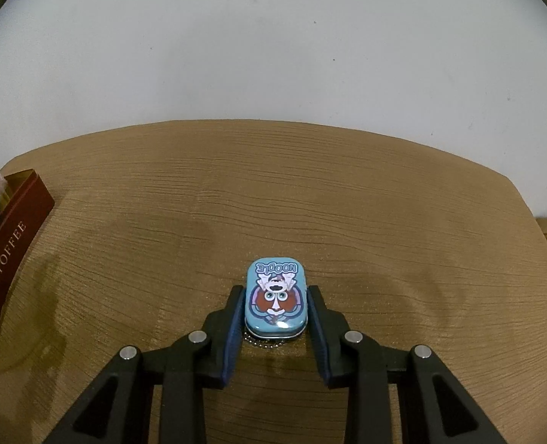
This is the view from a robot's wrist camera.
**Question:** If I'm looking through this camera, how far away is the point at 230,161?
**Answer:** Around 0.227 m.

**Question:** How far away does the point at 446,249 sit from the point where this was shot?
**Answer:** Approximately 0.153 m.

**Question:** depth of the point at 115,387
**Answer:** 0.052 m from the camera.

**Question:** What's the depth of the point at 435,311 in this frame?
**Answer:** I'd say 0.122 m.

